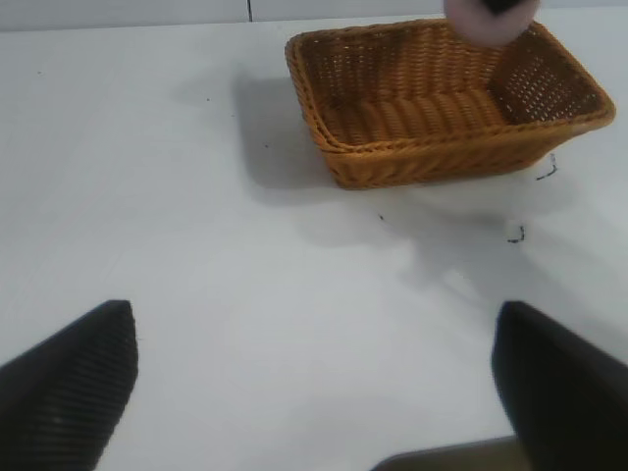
how far is the basket seen at <432, 161> from the surface at <209, 444> in real life

about 0.269m

how far is the surface at <102, 79> from the surface at <57, 200> in real life

about 0.170m

how far is the surface at <281, 325> from the surface at <193, 392> in real life

about 0.075m

how far is the surface at <159, 224> from the surface at <48, 305> in real life

about 0.101m

Compute the depth of the basket seen at <432, 161> in camera coordinates.

about 0.421m

Depth reading at the surface at <209, 444>?

about 0.322m

How far back from the lens is the surface at <159, 224>?

about 0.425m

